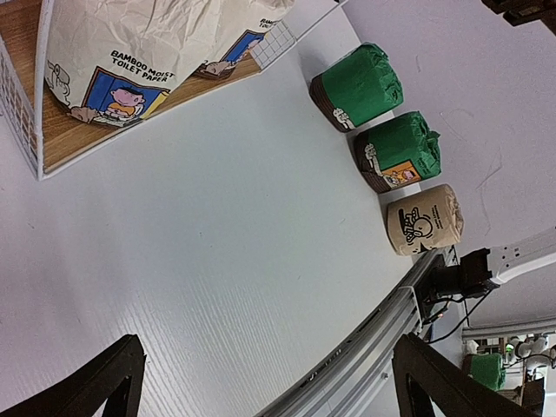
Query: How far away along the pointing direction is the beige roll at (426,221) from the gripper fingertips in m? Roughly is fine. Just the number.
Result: 0.33
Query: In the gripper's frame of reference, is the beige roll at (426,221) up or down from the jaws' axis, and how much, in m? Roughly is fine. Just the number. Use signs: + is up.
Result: -0.13
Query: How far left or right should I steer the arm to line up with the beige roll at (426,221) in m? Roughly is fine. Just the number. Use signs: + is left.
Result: -0.26
